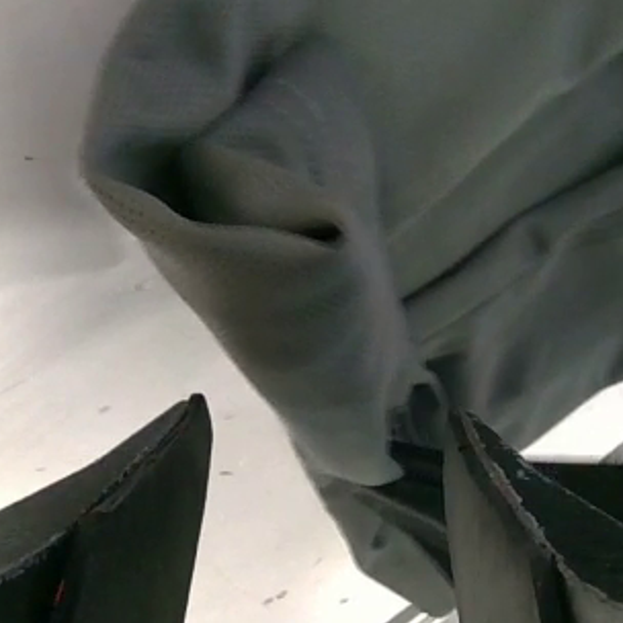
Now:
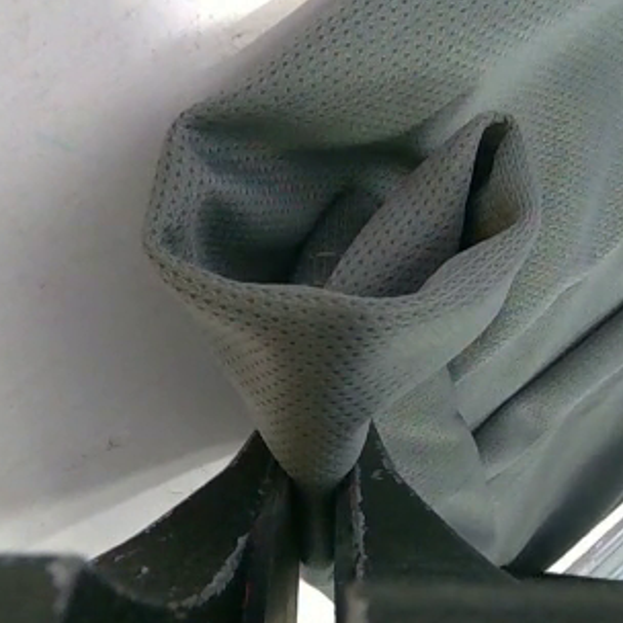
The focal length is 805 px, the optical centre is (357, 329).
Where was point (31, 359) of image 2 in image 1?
[82, 212]
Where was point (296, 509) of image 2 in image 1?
on the gripper
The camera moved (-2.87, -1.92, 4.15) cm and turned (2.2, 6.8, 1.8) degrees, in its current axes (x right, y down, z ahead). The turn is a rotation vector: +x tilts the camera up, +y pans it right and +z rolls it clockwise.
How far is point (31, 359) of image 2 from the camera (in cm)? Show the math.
In image 1: (82, 212)
Lens distortion: small
Without the rotation = (82, 212) rotated by (-2.2, -6.8, -1.8) degrees = (-31, 249)
Parallax in y = 249 - 359 = -110 px
Pixels from centre = 249 - 329 = -80 px
Depth = (focal length * move down - pixels from centre * move ahead) / parallax = (805 * (-1.92) - (-80) * 4.15) / (-110) = (-1545.6 - (-332)) / (-110) = -1213.6 / (-110) = 11.0 cm
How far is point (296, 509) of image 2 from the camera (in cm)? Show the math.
In image 1: it moves with the camera, so can't triangulate
Depth ~ 10.0 cm
